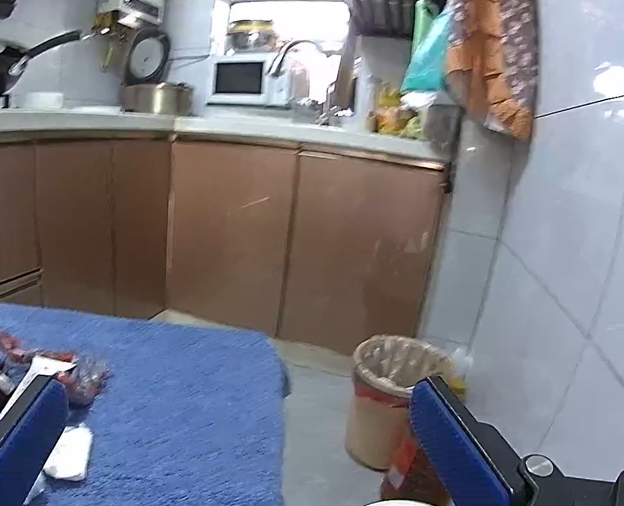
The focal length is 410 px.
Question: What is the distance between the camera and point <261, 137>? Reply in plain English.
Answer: Around 124.6 centimetres.

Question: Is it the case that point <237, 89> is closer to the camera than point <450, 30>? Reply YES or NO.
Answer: NO

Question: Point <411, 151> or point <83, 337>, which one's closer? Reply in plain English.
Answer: Pretty sure it's point <83, 337>.

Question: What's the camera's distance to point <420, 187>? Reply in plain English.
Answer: About 117.2 centimetres.

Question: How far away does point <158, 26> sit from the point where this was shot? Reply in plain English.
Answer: Looks like 167.1 centimetres.

